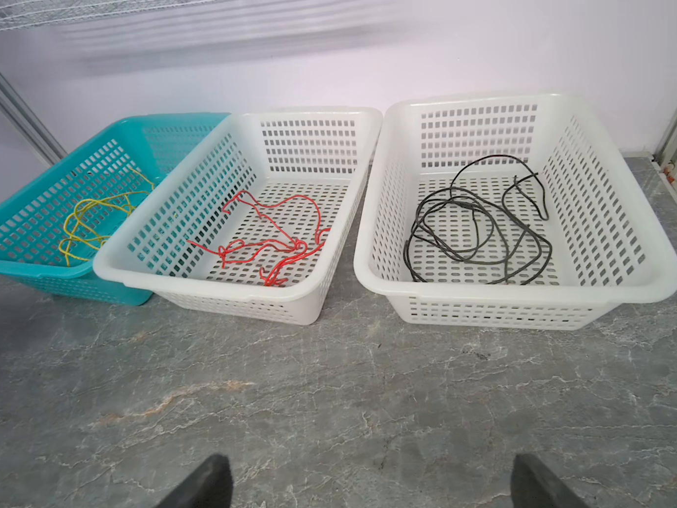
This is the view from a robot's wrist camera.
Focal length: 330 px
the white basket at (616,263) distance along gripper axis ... 8.9 in.
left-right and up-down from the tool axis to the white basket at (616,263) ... Right by 9.3 in; down by 1.5 in.
